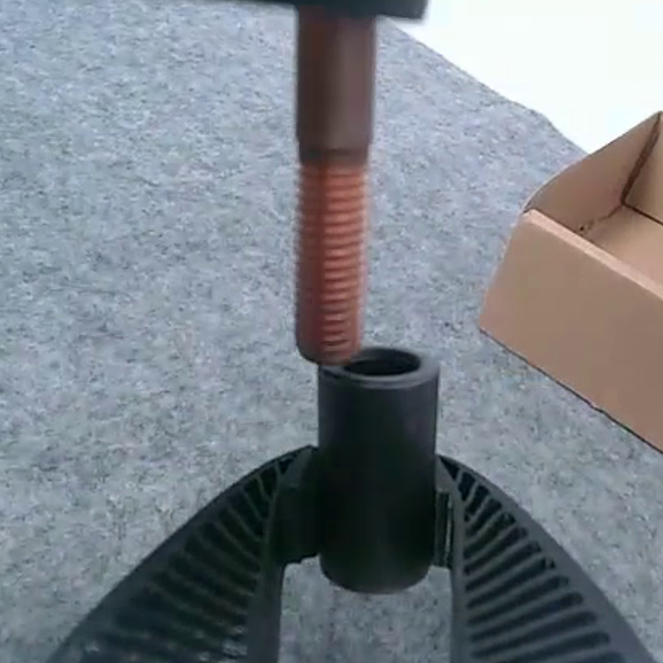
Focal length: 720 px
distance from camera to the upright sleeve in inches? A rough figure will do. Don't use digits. Five inches
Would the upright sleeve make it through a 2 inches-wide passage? Yes
